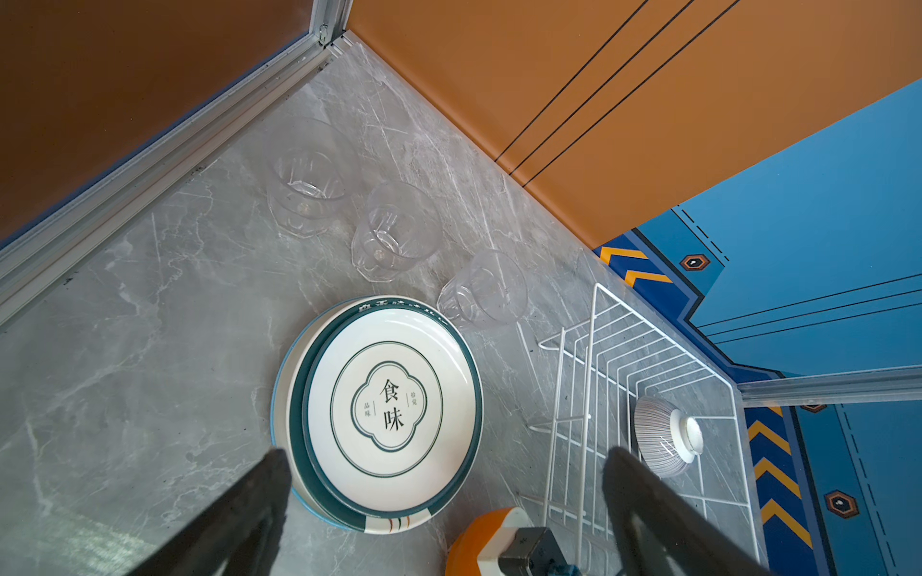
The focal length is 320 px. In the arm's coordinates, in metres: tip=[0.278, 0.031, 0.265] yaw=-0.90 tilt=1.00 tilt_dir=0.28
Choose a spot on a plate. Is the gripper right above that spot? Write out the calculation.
Plate: pixel (392, 452)
Spot straight below the gripper: (309, 452)
Error right in the image: about 0.076 m
Error up in the image: about -0.003 m
Image right, in the arm's axes = (cos(yaw), sin(yaw)) = (cos(-0.90), sin(-0.90)) = (0.622, -0.783)
Image up, in the arm's axes = (-sin(yaw), cos(yaw)) = (0.783, 0.622)
Move = error right * image right + error up * image up = 0.076 * (0.622, -0.783) + (-0.003) * (0.783, 0.622) = (0.045, -0.061) m
Goal = tip + move = (0.278, 0.031) + (0.045, -0.061) = (0.323, -0.030) m
Length of the move = sqrt(0.045^2 + (-0.061)^2) = 0.076 m
Lined up (within 0.02 m)? 0.076 >= 0.02, so no
